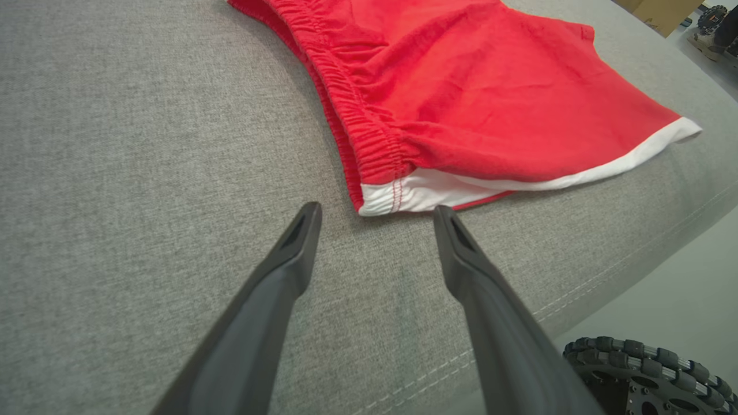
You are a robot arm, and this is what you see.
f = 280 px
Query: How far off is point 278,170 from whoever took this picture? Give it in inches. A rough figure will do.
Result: 5 inches
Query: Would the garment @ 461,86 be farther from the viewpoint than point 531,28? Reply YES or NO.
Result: NO
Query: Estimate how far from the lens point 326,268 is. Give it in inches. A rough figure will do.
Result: 5 inches
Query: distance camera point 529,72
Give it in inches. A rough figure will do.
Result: 9 inches
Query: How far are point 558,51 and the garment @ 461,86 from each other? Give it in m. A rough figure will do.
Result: 0.12 metres
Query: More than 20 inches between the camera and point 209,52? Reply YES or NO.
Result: NO
